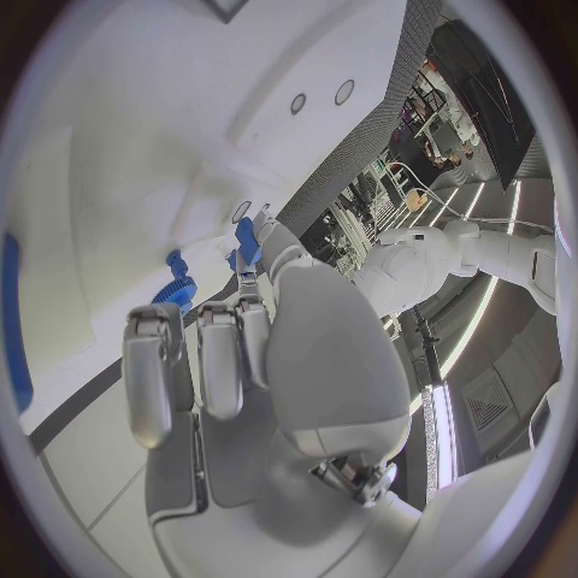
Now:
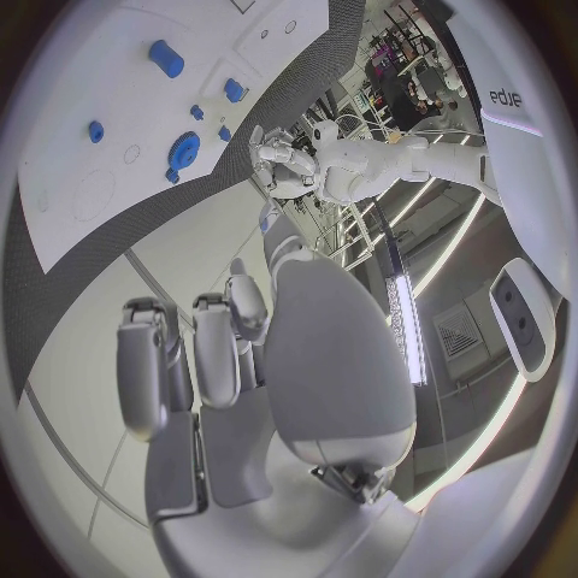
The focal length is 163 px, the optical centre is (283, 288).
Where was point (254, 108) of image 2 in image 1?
[278, 216]
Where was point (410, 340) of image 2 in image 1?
[444, 459]
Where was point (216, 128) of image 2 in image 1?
[222, 256]
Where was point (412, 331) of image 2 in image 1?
[447, 450]
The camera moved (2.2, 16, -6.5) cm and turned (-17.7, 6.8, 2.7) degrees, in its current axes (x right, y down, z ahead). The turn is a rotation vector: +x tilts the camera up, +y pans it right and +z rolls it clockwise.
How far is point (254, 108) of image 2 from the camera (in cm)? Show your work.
Same point in image 1: (278, 216)
Lens distortion: too large to triangulate
Depth ≈ 28.6 cm
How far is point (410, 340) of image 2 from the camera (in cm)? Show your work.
Same point in image 1: (444, 459)
Lens distortion: too large to triangulate
Depth ≈ 49.6 cm
